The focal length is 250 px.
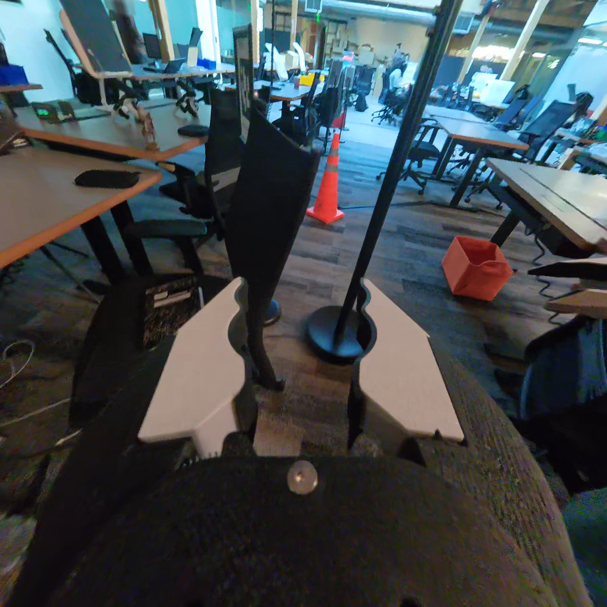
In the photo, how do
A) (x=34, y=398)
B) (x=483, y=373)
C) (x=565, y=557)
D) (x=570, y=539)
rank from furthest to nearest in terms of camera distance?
(x=483, y=373) → (x=34, y=398) → (x=570, y=539) → (x=565, y=557)

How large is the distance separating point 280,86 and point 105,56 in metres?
2.596

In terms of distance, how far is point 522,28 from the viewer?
192.96 inches

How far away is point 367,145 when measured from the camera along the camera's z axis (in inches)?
194.02

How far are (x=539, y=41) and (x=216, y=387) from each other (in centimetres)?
831.9

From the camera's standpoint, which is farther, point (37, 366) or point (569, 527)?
point (37, 366)

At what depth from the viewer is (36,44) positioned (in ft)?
14.181

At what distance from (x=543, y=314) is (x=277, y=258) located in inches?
88.17

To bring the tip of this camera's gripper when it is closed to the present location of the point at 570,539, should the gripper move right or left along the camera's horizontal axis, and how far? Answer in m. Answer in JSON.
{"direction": "right", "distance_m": 0.221}

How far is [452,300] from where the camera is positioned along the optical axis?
72.11 inches

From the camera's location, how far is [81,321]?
4.444 feet

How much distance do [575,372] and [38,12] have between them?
8114 millimetres

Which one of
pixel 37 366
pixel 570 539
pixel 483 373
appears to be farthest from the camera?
pixel 483 373

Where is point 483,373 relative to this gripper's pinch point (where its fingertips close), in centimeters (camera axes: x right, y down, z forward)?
(99.2, 40.3, 125.3)

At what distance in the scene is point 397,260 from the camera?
214.6cm

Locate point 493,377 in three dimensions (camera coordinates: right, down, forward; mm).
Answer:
(1039, 403, 1392)

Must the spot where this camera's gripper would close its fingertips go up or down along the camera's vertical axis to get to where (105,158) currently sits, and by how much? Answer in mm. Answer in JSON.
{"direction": "up", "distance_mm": 644}

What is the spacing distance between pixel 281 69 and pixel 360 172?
2.091 meters

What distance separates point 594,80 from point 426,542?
7.264 m

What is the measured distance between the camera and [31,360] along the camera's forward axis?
1172mm

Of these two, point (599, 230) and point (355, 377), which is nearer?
point (355, 377)

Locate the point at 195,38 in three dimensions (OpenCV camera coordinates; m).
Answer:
(-1.606, -3.959, 3.799)

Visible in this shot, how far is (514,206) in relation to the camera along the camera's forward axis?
57.53 inches

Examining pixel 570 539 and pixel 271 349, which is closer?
pixel 570 539

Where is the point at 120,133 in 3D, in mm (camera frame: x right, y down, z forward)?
(-823, -763, 1145)

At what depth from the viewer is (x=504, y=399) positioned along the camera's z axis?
51.21 inches

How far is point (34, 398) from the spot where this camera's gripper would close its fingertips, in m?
1.495
